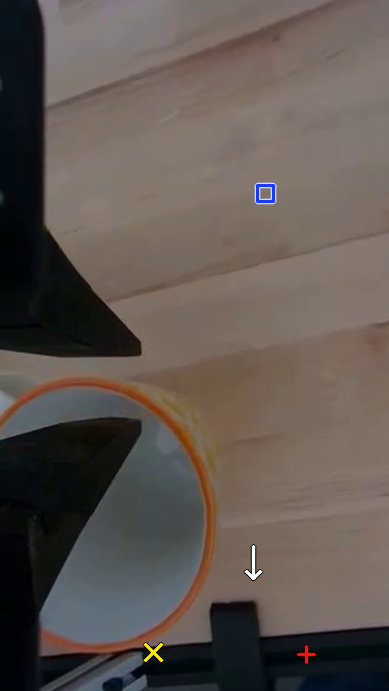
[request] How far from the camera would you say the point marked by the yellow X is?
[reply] 22.6cm
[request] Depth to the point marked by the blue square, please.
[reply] 23.3cm
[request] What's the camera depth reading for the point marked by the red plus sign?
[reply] 21.1cm
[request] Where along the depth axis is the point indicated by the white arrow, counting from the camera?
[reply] 21.7cm
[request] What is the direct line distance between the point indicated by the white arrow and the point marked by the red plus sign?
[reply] 4.7cm
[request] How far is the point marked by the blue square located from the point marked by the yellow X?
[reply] 26.9cm
